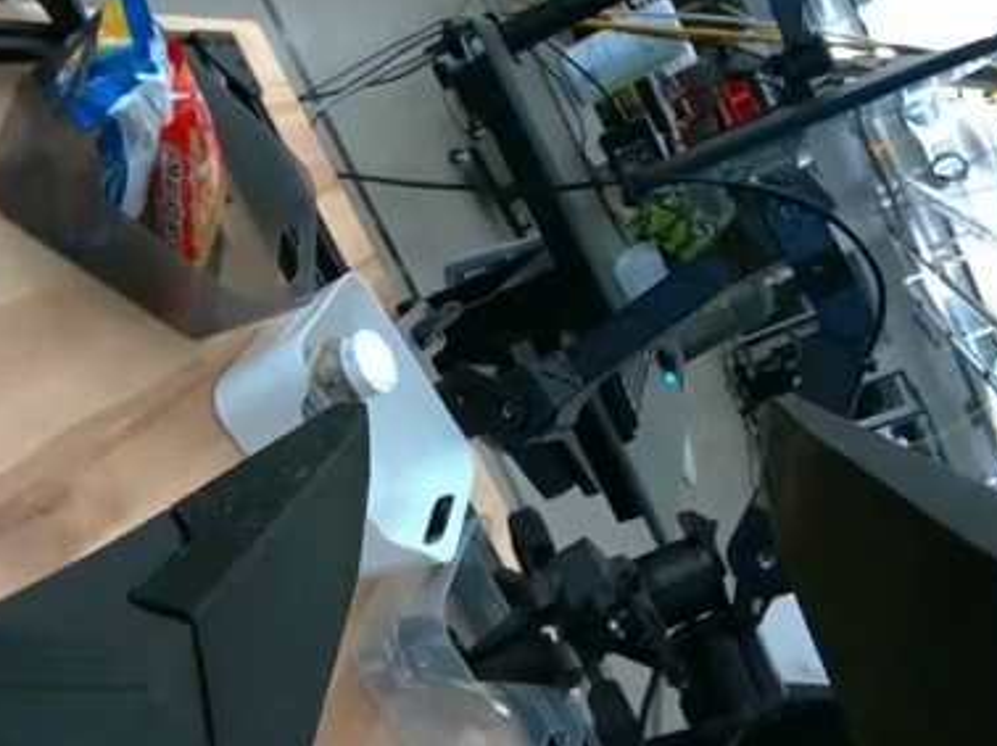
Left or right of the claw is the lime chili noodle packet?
left
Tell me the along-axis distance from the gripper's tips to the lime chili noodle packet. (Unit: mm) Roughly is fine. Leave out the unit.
367
